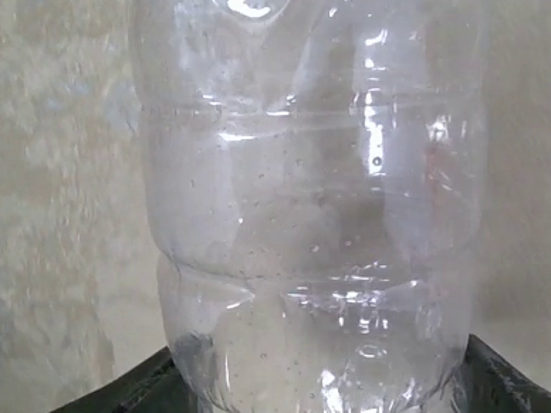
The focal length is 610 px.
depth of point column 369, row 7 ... 0.130 metres
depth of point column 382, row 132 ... 0.133 metres
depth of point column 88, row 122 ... 0.190 metres
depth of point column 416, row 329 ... 0.135 metres
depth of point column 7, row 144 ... 0.207 metres
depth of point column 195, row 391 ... 0.126 metres
